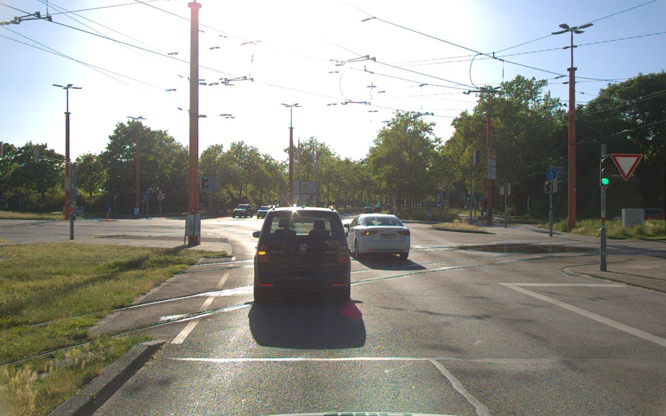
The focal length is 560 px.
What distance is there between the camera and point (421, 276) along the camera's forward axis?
14393mm

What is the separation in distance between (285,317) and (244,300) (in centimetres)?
184

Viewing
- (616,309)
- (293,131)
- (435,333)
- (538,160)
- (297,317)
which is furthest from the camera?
(538,160)

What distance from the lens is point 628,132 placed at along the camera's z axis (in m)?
54.7

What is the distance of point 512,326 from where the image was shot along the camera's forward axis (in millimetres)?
8038

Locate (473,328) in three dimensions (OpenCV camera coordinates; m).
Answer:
(1.87, 1.64, 7.75)

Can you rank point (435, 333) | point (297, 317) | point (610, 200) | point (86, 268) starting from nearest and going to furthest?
point (435, 333)
point (297, 317)
point (86, 268)
point (610, 200)

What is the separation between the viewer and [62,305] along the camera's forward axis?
341 inches

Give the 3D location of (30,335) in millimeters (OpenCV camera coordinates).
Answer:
(-3798, 1536, 6899)

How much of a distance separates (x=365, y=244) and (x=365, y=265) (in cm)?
98

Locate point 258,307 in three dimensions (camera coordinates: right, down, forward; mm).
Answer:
(-1335, 1638, 9348)

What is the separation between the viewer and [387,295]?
11.0m

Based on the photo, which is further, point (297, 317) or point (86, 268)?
point (86, 268)

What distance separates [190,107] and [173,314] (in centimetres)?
1736

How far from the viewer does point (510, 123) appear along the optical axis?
70.4 m

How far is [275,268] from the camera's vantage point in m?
9.12

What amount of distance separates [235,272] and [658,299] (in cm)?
968

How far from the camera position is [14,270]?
12977mm

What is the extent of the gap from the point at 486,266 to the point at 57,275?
11799 millimetres

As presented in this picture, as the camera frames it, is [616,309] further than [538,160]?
No

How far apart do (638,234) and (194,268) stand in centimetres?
2544

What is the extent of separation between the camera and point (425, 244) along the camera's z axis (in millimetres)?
26086

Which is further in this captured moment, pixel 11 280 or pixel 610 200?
pixel 610 200
